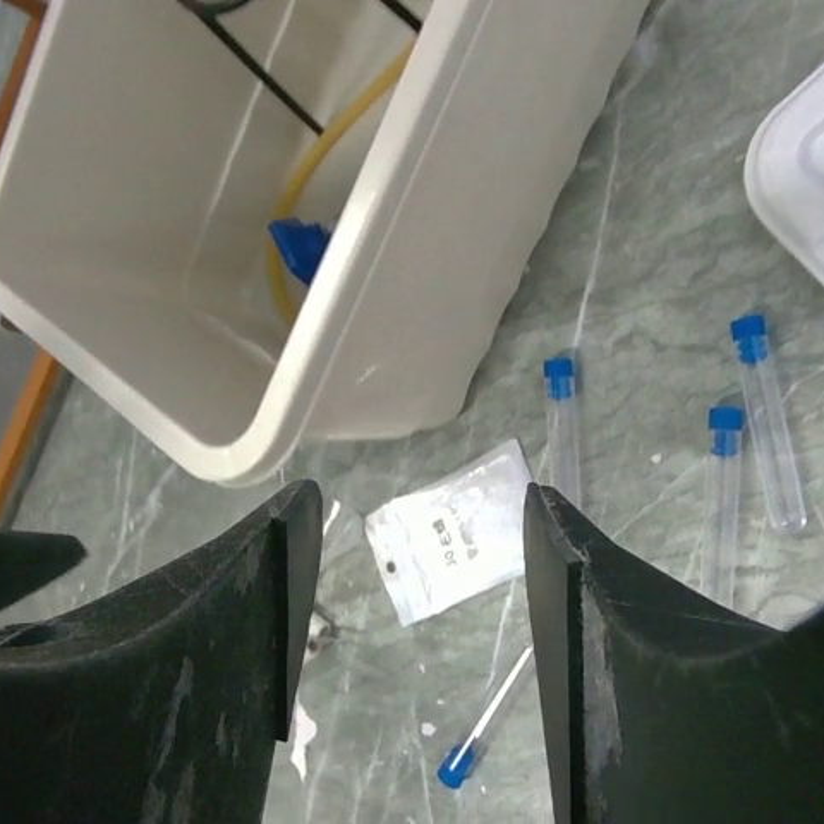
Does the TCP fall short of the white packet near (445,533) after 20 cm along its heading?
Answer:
no
